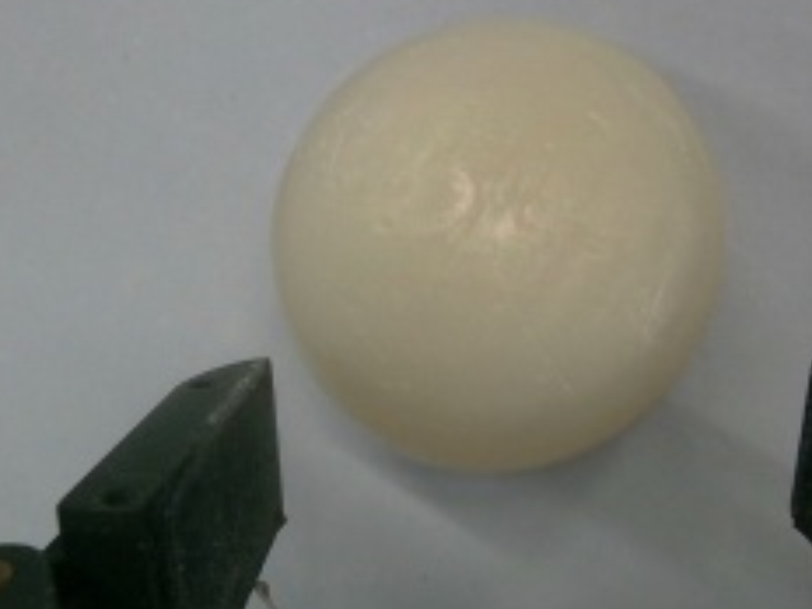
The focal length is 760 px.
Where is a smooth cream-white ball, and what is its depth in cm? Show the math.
Pixel: (502, 229)
Opposite edges: (299, 345), (703, 143)
Apparent span = √((703 − 299)² + (345 − 143)²) = 452 px
Actual span ≈ 6.2 cm
Distance = focal length × actual span / apparent span = 760 × 6.2 / 452 = 10.4 cm
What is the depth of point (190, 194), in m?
0.149
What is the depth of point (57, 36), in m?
0.161
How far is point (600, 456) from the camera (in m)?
0.128
